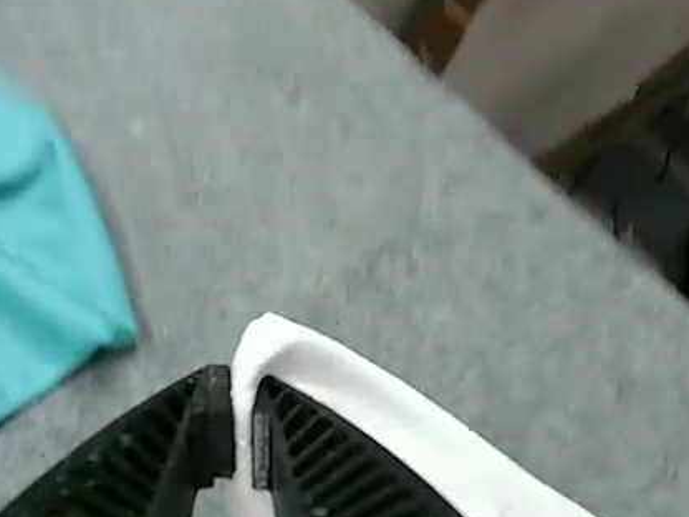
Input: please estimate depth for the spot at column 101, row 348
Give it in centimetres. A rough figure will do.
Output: The spot at column 101, row 348 sits about 32 cm away.
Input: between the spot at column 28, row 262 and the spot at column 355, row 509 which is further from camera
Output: The spot at column 28, row 262 is more distant.
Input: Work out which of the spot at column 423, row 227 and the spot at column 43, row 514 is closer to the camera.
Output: The closer one is the spot at column 43, row 514.
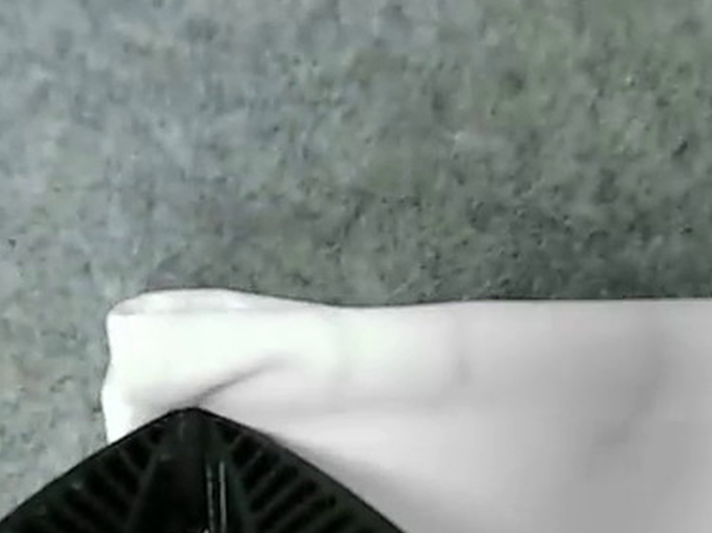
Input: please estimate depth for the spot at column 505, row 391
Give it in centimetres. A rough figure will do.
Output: The spot at column 505, row 391 sits about 12 cm away.
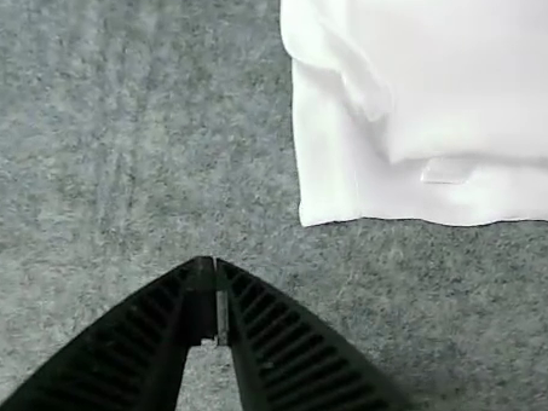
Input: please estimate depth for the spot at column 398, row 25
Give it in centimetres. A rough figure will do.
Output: The spot at column 398, row 25 sits about 16 cm away.
